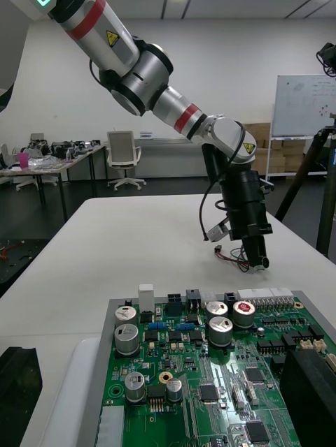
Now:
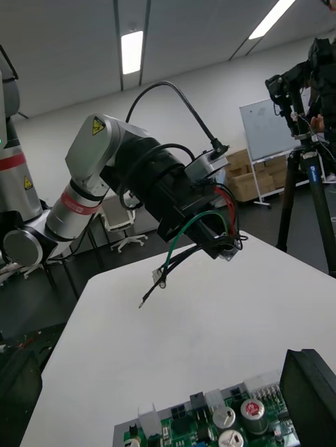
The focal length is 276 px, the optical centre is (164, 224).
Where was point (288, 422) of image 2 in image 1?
[270, 326]
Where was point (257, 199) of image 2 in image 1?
[264, 176]
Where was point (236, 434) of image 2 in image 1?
[226, 320]
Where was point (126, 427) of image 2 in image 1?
[121, 301]
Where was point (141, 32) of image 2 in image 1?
out of view
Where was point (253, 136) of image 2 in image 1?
[281, 111]
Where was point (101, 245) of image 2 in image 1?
[99, 178]
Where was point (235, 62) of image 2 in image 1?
[290, 23]
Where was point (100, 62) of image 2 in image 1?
out of view
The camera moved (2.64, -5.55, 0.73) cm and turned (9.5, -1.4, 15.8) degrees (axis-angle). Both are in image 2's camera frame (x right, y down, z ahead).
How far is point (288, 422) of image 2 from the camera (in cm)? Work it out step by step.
Same point in image 1: (270, 326)
Lens distortion: too large to triangulate
Estimated depth ≈ 20.1 cm
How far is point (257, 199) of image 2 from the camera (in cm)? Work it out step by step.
Same point in image 1: (264, 176)
Lens distortion: small
Corrected for the turn = (264, 176) rotated by (-9.5, 1.4, -15.8) degrees = (259, 196)
Parallax in y = 196 − 199 = -3 px, too small to triangulate
Estimated depth ≈ 504.2 cm
